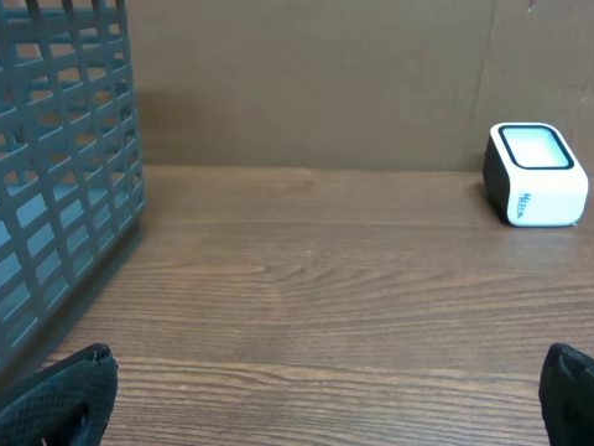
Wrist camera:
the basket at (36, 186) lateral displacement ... left by 18.6 cm
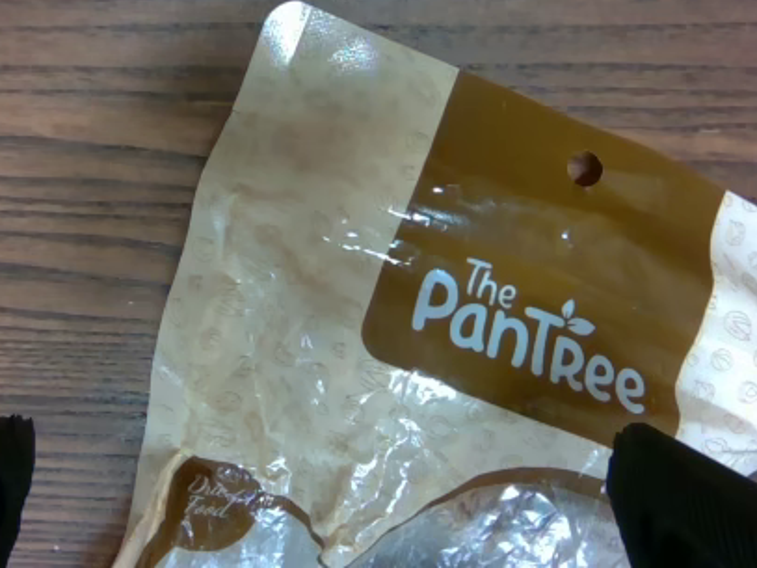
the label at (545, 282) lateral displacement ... right by 4.7 cm
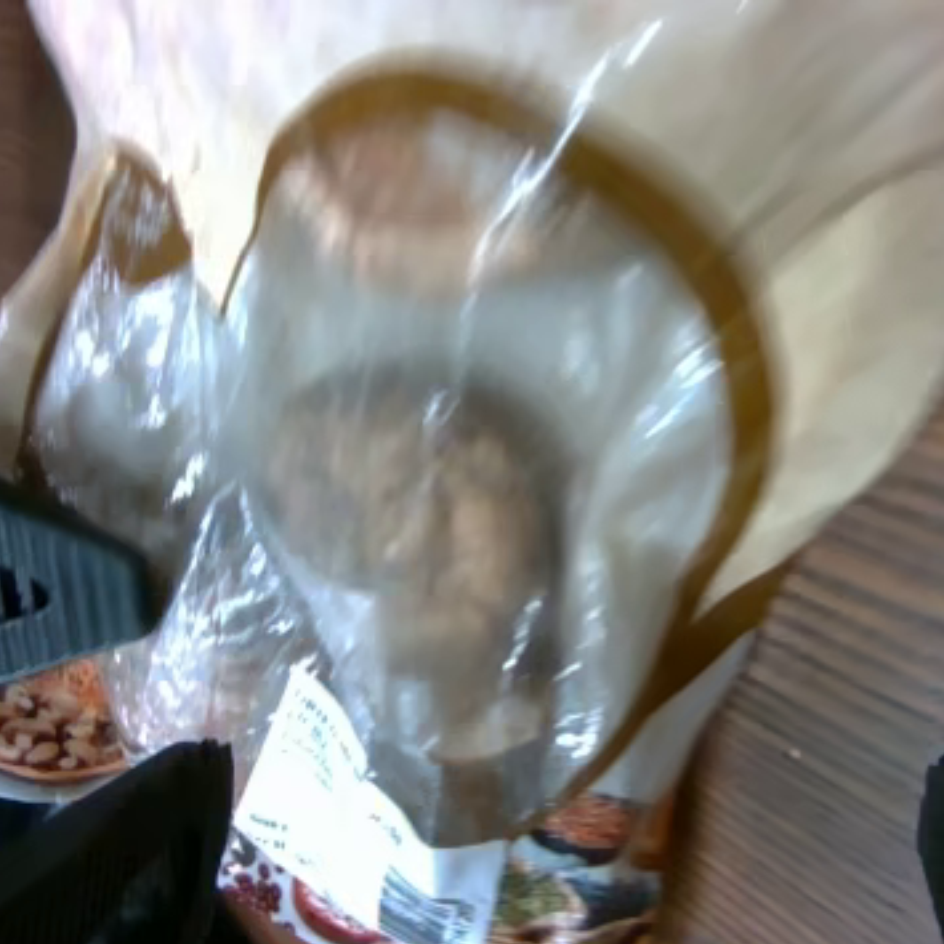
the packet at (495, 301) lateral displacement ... left by 1.1 cm
